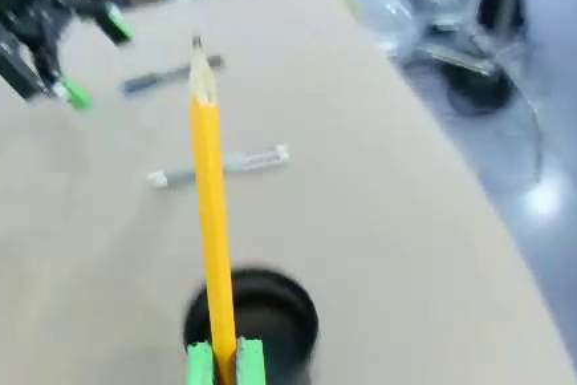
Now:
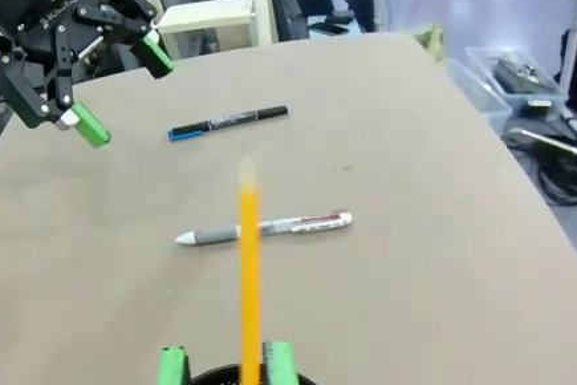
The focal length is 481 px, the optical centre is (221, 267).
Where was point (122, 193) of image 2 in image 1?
[92, 145]
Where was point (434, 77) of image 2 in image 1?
[346, 25]
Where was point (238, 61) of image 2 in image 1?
[172, 17]
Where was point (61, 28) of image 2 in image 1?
[45, 15]
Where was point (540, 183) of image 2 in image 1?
[449, 100]
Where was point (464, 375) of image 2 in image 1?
[384, 263]
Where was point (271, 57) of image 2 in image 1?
[201, 11]
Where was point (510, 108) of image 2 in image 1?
[415, 26]
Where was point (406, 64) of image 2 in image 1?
[321, 13]
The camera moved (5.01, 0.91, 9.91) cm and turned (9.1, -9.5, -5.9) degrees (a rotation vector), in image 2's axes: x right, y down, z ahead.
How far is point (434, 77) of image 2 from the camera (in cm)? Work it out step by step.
Same point in image 1: (346, 25)
Lens distortion: too large to triangulate
Depth by eye: about 51.1 cm
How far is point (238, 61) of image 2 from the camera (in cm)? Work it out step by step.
Same point in image 1: (172, 17)
Lens distortion: too large to triangulate
Depth by eye: about 61.6 cm
